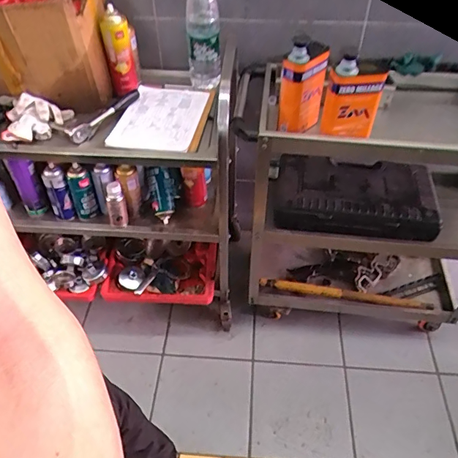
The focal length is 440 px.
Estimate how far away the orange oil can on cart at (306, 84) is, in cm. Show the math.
Edges: (305, 36), (287, 132)
Actual size ≈ 22.7 cm
Apparent size = √((305 − 287)² + (132 − 36)²) = 98 px
Depth = focal length × actual size / apparent size = 440 × 22.7 / 98 = 101.9 cm
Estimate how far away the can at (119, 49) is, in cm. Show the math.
Edges: (109, 2), (128, 93)
Actual size ≈ 25.0 cm
Apparent size = √((128 − 109)² + (93 − 2)²) = 93 px
Depth = focal length × actual size / apparent size = 440 × 25.0 / 93 = 118.3 cm
